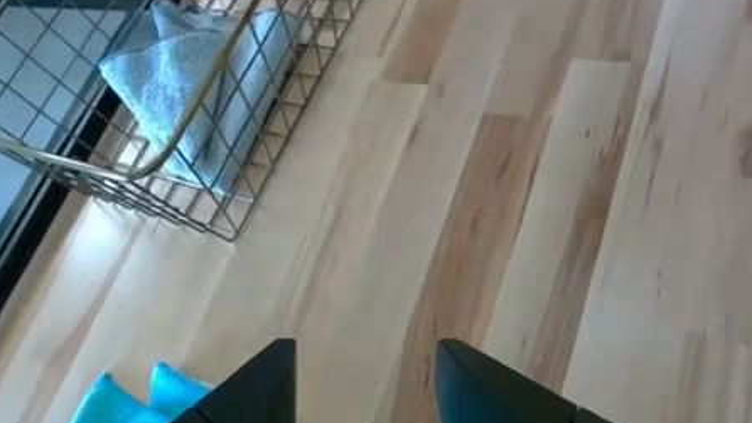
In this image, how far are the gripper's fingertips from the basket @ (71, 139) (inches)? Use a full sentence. The gap from the gripper tips to the basket @ (71, 139) is around 17.6in.
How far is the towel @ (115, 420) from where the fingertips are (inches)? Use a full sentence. The towel @ (115, 420) is located 11.6in from the end effector's fingertips.
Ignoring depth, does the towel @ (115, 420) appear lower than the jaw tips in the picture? Yes.
